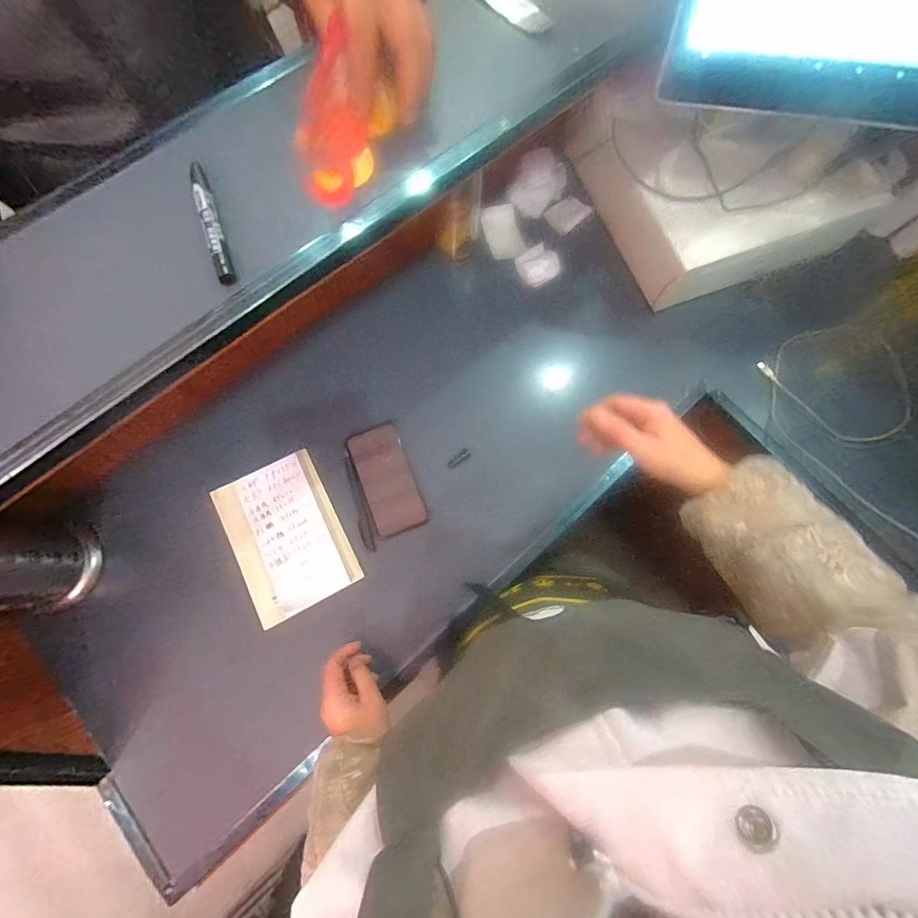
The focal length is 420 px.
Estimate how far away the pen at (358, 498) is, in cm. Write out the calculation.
Opposite edges: (348, 457), (371, 551)
Actual size across the view: about 13.5 cm
Size in pixels = sqrt((371 - 348)^2 + (551 - 457)^2) = 97 px
Distance = focal length * actual size / size in pixels = 420 * 13.5 / 97 = 58.5 cm
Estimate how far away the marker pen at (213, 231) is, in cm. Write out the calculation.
Opposite edges: (193, 162), (229, 286)
Actual size across the view: about 10.1 cm
Size in pixels = sqrt((229 - 193)^2 + (286 - 162)^2) = 129 px
Distance = focal length * actual size / size in pixels = 420 * 10.1 / 129 = 32.9 cm
